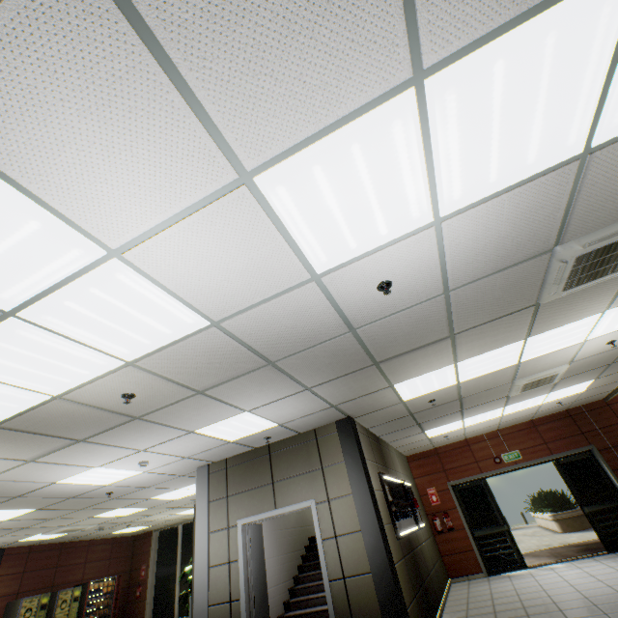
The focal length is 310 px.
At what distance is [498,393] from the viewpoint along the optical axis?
6398 millimetres

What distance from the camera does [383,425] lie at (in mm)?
6656

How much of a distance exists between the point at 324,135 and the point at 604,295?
420 centimetres

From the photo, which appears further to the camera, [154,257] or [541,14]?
[154,257]

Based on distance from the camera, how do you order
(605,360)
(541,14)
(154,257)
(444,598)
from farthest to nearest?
(444,598), (605,360), (154,257), (541,14)

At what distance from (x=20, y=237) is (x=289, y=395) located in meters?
3.38

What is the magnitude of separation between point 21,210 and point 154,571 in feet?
52.2

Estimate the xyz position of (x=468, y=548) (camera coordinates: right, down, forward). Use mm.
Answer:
(4501, 6759, 8703)

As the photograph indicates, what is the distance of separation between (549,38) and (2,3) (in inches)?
89.8

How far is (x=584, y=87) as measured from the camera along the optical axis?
1707 millimetres

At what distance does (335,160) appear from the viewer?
69.6 inches

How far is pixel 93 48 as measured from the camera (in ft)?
3.99

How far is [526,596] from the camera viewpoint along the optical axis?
6.00 meters

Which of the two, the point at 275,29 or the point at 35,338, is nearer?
the point at 275,29

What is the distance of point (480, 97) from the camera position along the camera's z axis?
5.39 ft

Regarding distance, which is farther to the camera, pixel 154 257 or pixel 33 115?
pixel 154 257

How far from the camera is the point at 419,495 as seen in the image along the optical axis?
975 cm

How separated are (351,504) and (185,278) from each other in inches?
182

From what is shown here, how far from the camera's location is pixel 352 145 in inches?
67.5

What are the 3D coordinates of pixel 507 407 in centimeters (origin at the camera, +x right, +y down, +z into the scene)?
(489, 244, 761)

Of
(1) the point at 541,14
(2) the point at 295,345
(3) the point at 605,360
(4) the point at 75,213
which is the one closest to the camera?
(1) the point at 541,14

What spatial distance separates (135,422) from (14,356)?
6.14 feet

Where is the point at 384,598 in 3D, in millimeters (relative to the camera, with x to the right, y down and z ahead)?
(1039, 3963, 4234)
